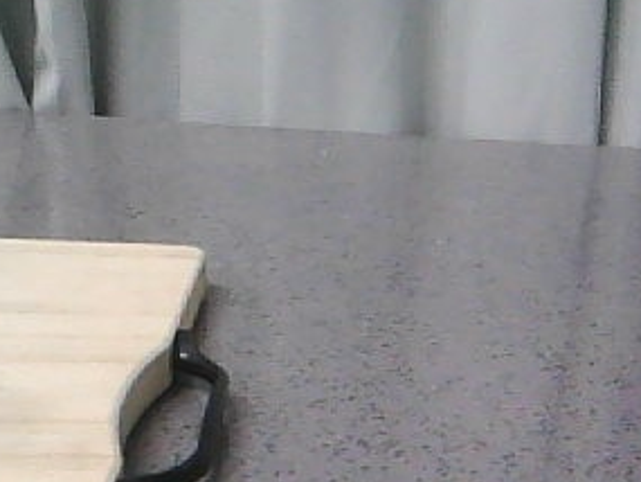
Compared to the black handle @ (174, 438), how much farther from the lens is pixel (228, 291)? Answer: about 12.6 centimeters
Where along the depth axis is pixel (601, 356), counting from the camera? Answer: about 41.9 centimeters
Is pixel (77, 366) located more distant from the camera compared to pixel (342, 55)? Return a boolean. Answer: false
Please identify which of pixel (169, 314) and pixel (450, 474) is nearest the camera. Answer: pixel (450, 474)
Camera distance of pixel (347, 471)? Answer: about 33.4 centimeters
